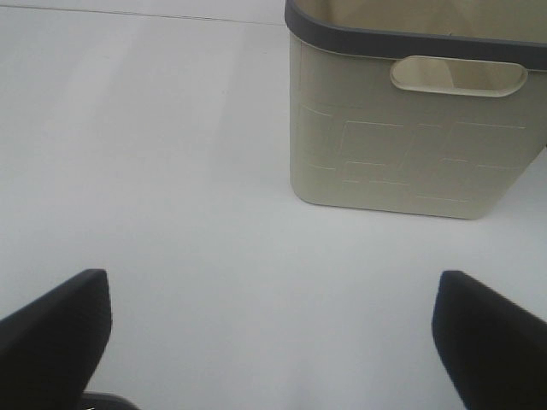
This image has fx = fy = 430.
Operator: Find a beige basket. Give the pixel, then the depth in m.
Robot: <411, 128>, 0.344 m
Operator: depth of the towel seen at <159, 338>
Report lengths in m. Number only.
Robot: Not found
Operator: Quick check: how far is point <456, 333> from point <130, 244>? Report lengths in m. Number only.
Robot: 0.350
